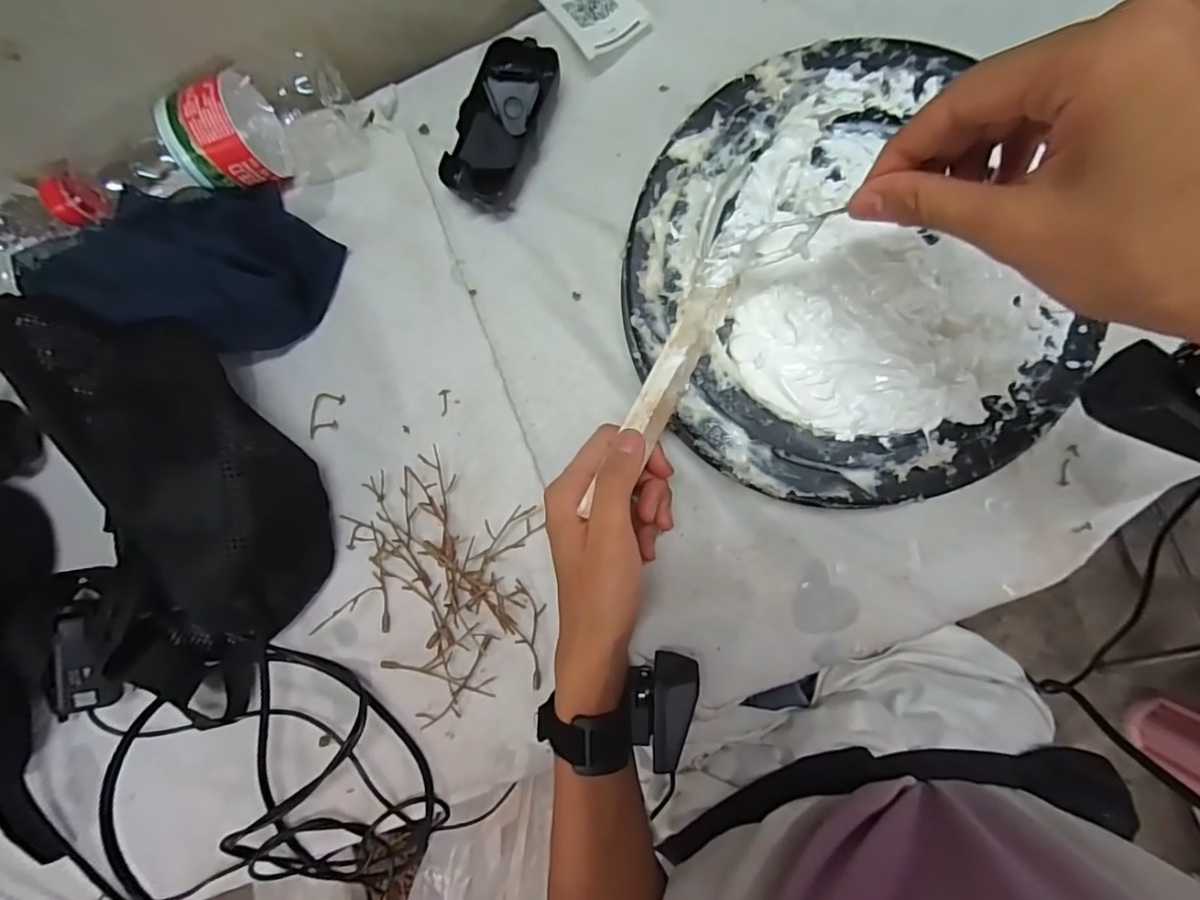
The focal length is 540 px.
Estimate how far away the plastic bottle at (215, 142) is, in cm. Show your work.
Opposite edges: (38, 180), (353, 113)
Physical size ≈ 21.9 cm
Size in pixels = √((353 − 38)² + (180 − 113)²) = 322 px
Depth = focal length × physical size ÷ size in pixels = 540 × 21.9 ÷ 322 = 36.7 cm
